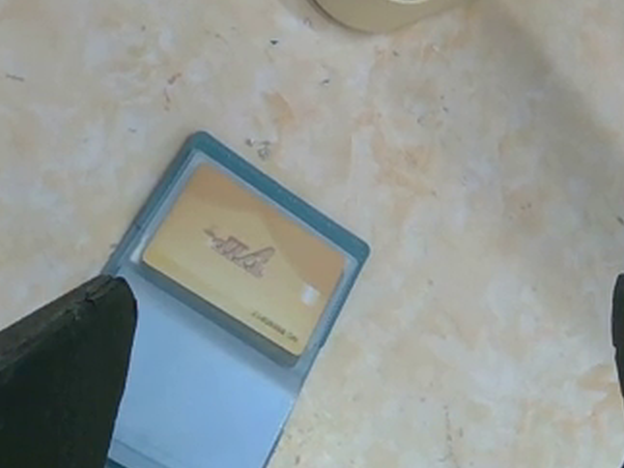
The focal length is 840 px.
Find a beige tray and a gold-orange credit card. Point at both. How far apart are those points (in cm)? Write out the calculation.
Beige tray: at (369, 10), depth ≈ 45.2 cm
Gold-orange credit card: at (232, 248), depth ≈ 38.1 cm
Difference in the image plane ≈ 13.8 cm
Depth difference = 45.2 - 38.1 = 7.1 cm
Distance = √(difference in the image plane² + depth difference²) = √(13.8² + 7.1²) = 15.5 cm
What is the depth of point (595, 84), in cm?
56.4
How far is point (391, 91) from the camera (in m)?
0.470
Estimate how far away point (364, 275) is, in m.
0.424
